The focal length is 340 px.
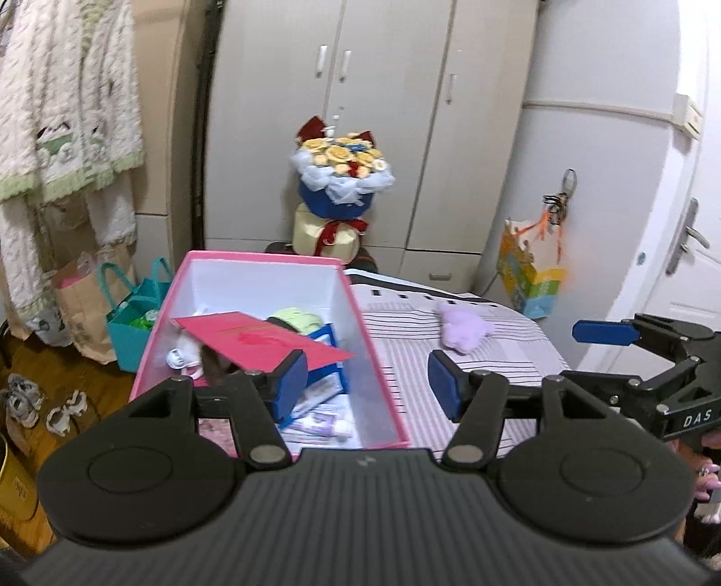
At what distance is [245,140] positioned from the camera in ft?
2.990

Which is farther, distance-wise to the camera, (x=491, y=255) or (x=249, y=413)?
(x=491, y=255)

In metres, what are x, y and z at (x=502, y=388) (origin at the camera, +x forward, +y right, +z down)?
(0.091, 0.042, 0.033)

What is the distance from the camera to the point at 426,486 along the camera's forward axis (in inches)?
2.02

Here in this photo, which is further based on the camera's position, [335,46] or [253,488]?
[335,46]

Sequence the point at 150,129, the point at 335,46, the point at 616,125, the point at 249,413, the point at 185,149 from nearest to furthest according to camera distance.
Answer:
the point at 249,413
the point at 616,125
the point at 335,46
the point at 150,129
the point at 185,149

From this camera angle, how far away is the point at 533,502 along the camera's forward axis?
44 mm

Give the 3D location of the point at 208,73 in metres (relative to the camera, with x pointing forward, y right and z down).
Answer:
(0.910, -0.535, -0.705)

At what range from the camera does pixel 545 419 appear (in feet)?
0.225

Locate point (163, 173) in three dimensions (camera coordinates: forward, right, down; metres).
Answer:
(0.986, -0.702, -0.368)

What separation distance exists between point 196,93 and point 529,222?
1243 millimetres

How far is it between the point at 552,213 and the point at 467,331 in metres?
0.619

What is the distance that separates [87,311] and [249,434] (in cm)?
109.4

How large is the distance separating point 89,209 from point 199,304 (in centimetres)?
84.8

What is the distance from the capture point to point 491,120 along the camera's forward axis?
3.407 ft

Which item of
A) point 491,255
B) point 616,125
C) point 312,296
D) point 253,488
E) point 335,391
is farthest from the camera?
point 491,255

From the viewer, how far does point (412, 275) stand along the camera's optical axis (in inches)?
50.74

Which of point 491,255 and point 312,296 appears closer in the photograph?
point 312,296

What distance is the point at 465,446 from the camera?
6.2 cm

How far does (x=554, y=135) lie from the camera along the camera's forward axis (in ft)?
3.029

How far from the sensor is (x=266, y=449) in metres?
0.061

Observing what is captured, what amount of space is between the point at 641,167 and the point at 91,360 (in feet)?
6.336

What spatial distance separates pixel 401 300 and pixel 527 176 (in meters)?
0.812
